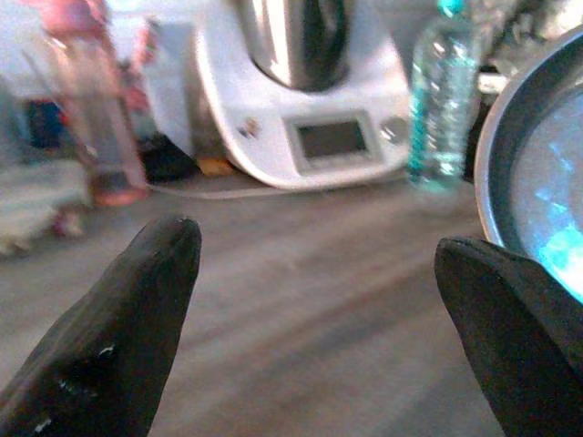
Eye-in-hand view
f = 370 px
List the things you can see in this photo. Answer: There is a white kitchen appliance with a metal bowl, a teal-tinted clear bottle, a pinkish bottle, a round dark-rimmed object, a wood-look surface and two black gripper fingers.
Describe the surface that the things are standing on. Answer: A brownish-grey wood-look tabletop
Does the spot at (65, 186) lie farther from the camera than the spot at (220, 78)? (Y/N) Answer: N
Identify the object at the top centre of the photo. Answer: It is a white kitchen machine with a metal bowl and a small dark screen.
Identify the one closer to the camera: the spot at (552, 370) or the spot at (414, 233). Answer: the spot at (552, 370)
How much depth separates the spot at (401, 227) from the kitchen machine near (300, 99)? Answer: roughly 0.112m
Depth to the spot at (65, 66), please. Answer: roughly 0.426m
